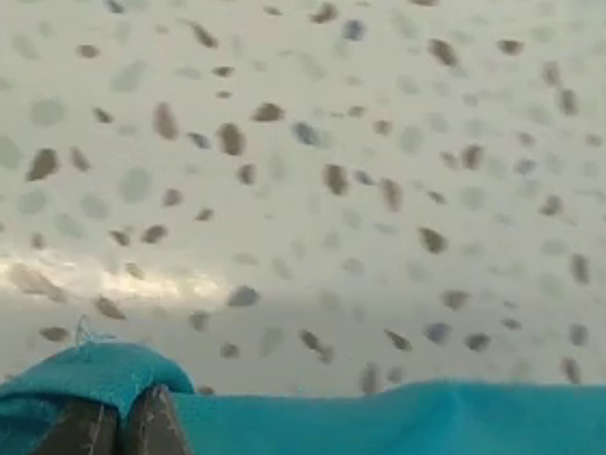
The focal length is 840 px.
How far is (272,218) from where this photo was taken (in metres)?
0.477

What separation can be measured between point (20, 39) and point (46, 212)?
0.295 feet

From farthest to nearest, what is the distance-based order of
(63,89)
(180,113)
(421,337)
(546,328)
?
(546,328), (421,337), (180,113), (63,89)

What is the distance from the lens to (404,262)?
523 mm

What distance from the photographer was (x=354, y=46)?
1.750ft

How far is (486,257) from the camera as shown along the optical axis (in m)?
0.560

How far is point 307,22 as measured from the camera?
0.517 metres

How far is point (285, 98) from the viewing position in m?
0.498

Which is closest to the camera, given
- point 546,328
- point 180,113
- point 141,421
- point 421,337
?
point 141,421

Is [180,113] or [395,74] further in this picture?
[395,74]

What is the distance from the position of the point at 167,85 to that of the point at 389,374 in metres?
0.210

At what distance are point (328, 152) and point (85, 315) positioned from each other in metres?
0.181

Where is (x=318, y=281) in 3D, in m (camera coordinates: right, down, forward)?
(0.007, 0.031, 0.486)

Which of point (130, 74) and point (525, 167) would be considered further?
point (525, 167)

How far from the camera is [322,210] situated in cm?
49.7

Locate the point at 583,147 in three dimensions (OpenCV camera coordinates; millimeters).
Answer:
(195, -56, 630)

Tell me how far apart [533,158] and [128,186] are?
298mm

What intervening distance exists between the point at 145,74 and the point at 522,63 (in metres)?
0.286

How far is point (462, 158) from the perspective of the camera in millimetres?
564

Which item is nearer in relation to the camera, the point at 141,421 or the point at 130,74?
the point at 141,421

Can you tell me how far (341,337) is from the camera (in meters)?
0.488

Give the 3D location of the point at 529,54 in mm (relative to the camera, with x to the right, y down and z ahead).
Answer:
(154, -119, 617)

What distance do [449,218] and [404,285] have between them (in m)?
0.059
